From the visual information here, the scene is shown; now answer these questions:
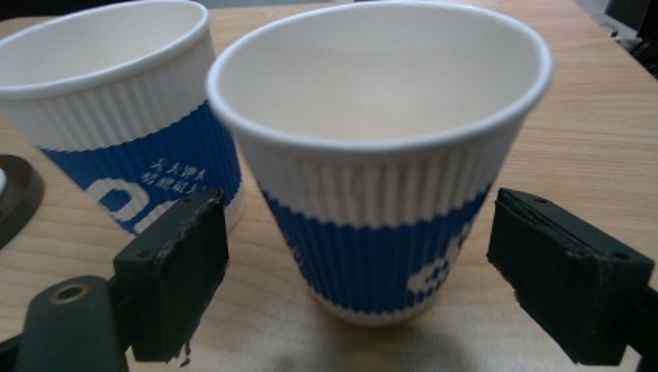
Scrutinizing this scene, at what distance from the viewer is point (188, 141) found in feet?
0.390

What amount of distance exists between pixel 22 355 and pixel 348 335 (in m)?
0.096

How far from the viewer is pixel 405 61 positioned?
12.5 cm

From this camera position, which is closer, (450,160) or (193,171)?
(450,160)

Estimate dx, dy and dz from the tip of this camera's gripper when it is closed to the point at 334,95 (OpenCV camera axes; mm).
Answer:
(-6, -42, 18)

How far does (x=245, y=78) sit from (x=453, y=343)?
0.112 meters

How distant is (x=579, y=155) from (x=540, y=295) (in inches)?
5.52

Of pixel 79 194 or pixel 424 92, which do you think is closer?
pixel 424 92

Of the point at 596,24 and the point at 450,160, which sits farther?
the point at 596,24

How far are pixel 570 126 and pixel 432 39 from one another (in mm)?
135

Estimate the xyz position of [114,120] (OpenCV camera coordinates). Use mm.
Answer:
(-63, -19, 99)

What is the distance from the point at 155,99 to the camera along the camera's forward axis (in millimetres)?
102

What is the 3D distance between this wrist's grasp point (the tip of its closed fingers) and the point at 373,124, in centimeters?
4.1

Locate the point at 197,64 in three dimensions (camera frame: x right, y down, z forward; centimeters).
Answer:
(-4.3, -4.0, 11.1)

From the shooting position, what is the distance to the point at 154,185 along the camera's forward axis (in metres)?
0.120

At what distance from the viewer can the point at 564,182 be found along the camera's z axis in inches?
6.52

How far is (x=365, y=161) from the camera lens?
0.062 meters

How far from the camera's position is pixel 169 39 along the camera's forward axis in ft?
0.473

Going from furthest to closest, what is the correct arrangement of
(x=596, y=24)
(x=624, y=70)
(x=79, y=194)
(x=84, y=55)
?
(x=596, y=24), (x=624, y=70), (x=79, y=194), (x=84, y=55)

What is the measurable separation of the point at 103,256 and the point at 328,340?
0.116 metres

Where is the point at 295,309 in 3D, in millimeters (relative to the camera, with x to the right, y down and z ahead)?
(-13, 48, 131)

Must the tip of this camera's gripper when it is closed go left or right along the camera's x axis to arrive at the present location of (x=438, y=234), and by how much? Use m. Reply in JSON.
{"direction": "right", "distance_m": 0.018}

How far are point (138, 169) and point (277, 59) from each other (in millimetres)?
59

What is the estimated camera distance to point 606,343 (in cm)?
6.5

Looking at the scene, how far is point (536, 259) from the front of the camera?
0.249 feet

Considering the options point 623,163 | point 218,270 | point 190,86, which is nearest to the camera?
point 218,270

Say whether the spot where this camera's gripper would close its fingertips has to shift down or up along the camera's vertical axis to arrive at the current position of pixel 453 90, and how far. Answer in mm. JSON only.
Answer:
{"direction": "up", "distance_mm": 40}
